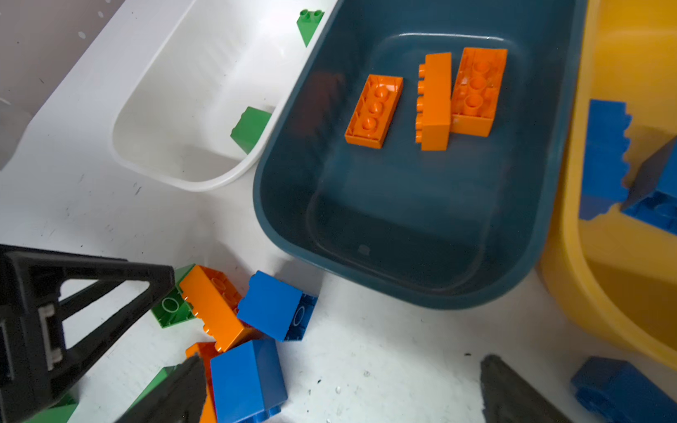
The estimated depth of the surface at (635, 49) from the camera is 0.204 m.
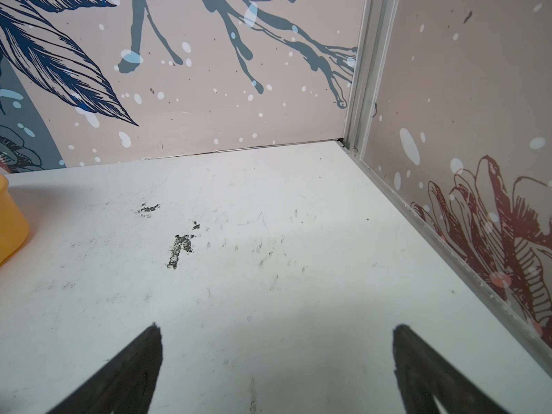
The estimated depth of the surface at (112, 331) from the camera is 0.196 m.
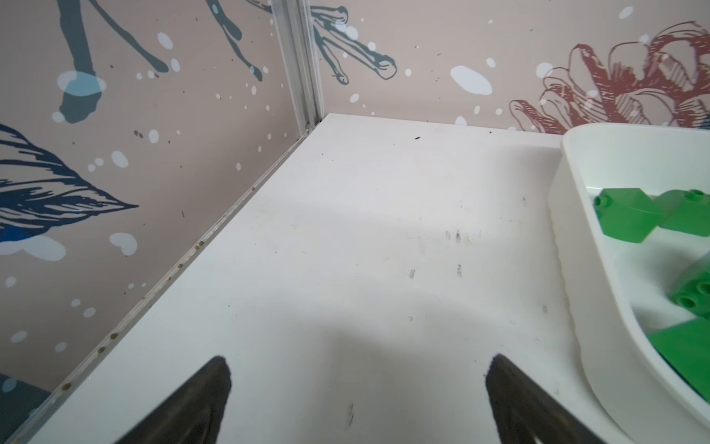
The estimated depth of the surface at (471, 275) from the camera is 0.216 m.
